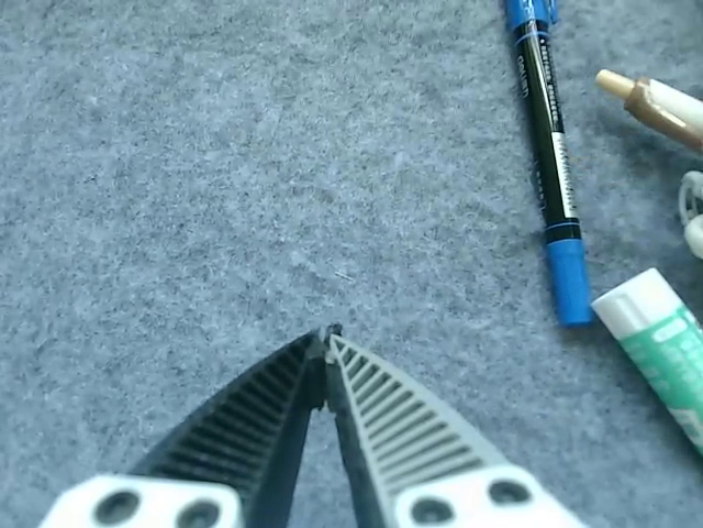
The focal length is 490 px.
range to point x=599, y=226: 6.1 inches
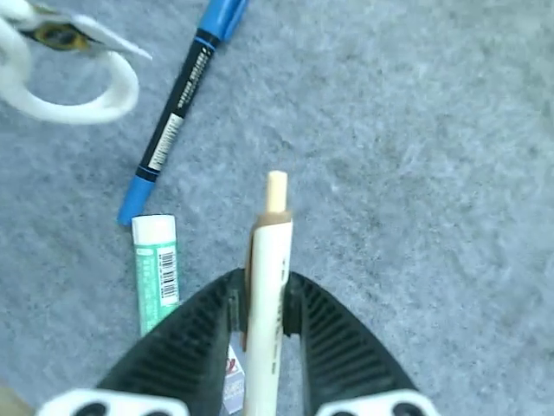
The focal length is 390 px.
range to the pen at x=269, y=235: 4.5 inches
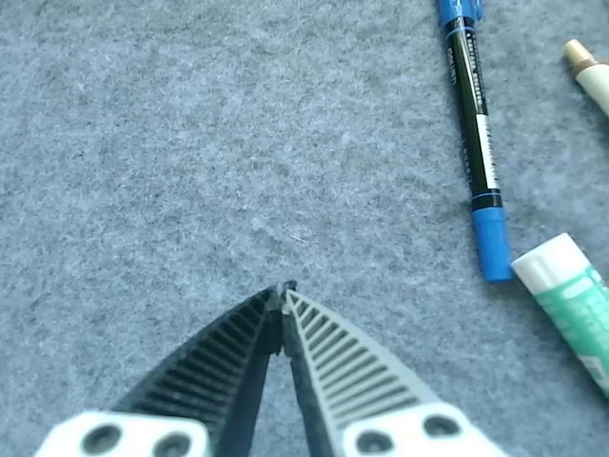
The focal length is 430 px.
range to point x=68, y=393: 7.2 inches
